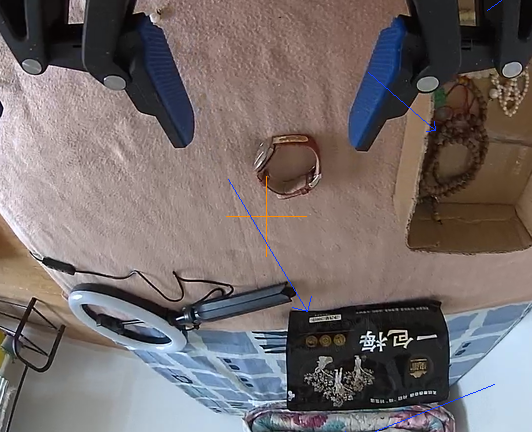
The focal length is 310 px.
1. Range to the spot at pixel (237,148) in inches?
10.5 in
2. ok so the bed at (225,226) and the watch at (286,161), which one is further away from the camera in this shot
the bed
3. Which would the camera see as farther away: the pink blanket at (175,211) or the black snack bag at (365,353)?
the black snack bag
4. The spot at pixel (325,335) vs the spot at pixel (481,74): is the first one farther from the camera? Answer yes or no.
yes
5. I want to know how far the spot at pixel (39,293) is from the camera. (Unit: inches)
52.4 in
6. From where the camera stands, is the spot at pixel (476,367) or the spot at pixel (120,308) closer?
the spot at pixel (120,308)
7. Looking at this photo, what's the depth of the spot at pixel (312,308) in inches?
17.3 in
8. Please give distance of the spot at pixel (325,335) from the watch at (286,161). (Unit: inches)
10.4 in
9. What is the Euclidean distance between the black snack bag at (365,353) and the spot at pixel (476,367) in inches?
25.3 in
